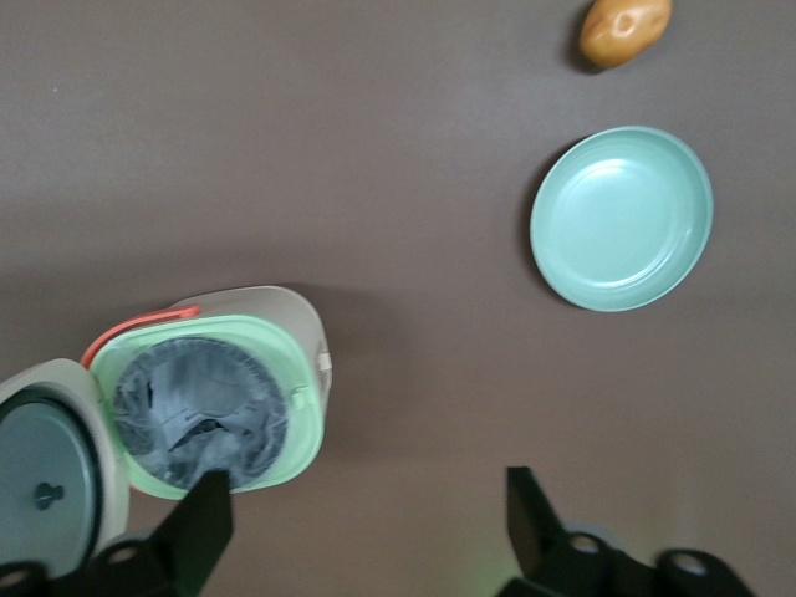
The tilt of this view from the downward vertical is 14 degrees.
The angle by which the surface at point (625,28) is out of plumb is 79 degrees.
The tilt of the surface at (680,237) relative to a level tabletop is 23 degrees.
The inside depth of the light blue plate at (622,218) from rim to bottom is 16 mm.
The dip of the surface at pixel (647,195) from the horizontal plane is 2 degrees.
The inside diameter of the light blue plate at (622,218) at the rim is 187 mm.
